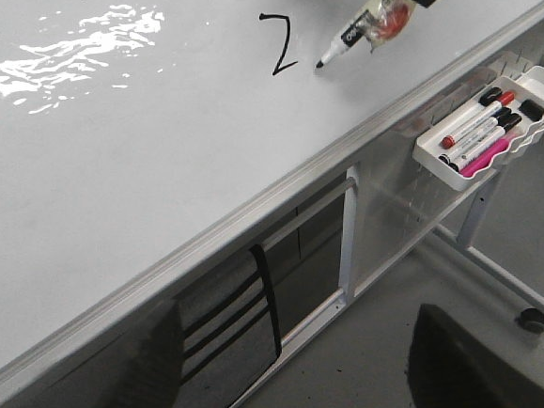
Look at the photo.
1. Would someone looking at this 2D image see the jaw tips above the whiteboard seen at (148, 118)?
no
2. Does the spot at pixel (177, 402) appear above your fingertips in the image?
no
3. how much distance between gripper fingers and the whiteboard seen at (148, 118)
22.9cm
